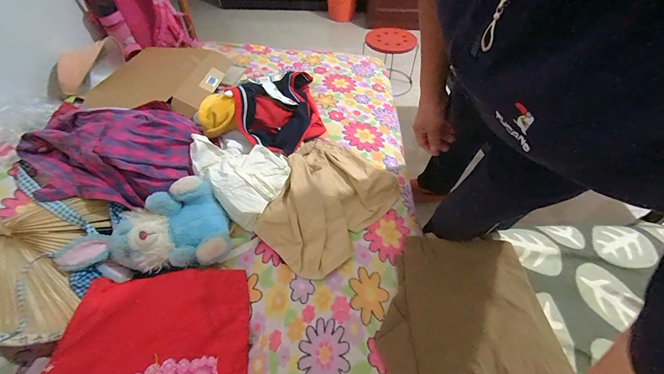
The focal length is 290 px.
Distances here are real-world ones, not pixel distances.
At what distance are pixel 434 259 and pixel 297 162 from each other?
409 mm

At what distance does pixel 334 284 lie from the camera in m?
0.631

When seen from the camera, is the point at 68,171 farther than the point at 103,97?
No

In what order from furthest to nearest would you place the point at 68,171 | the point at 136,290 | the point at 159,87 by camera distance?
1. the point at 159,87
2. the point at 68,171
3. the point at 136,290

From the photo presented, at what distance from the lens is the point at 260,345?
554 mm

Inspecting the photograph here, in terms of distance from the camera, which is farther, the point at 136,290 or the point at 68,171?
the point at 68,171

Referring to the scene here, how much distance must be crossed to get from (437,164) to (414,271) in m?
0.577

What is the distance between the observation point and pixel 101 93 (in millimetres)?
923

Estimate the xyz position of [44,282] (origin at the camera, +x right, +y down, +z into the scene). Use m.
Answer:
(-0.543, 0.180, 0.551)

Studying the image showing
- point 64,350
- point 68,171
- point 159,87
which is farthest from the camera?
point 159,87

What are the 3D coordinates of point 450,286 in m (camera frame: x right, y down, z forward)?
(0.251, 0.211, 0.615)

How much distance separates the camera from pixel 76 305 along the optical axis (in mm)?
562

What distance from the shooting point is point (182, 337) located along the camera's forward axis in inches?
21.01

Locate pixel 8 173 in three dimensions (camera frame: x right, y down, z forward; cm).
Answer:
(-71.6, -3.0, 64.5)

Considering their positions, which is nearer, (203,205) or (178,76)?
(203,205)

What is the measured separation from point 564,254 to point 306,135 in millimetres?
742

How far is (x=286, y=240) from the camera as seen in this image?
26.69 inches

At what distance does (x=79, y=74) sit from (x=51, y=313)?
0.704 metres

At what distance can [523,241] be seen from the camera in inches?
28.26

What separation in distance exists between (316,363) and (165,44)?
4.051ft

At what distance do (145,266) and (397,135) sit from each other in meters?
0.804

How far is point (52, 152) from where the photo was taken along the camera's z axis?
634 millimetres

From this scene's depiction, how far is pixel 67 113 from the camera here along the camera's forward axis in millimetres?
664
